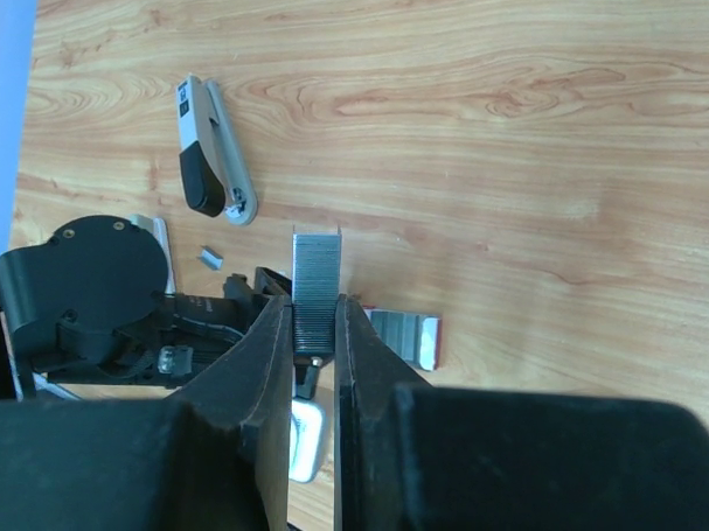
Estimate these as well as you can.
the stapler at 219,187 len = 0.137m.
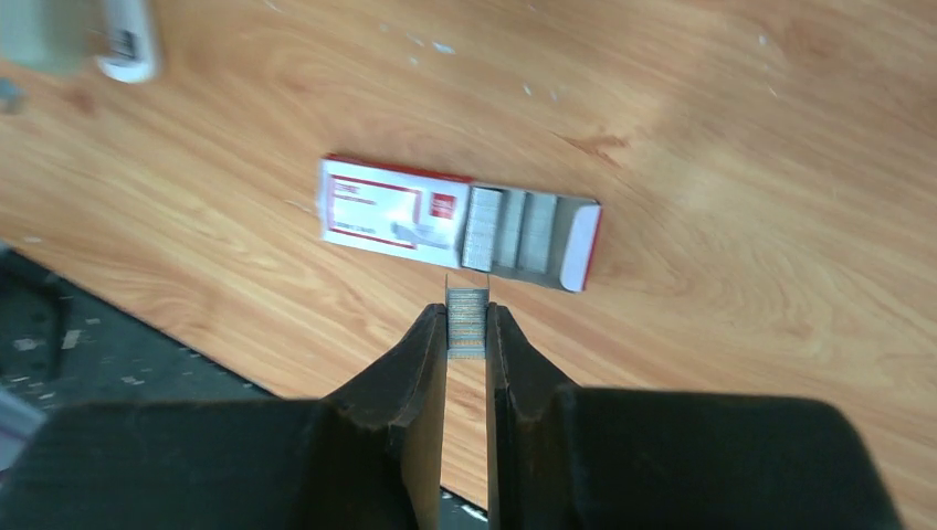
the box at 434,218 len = 0.121m.
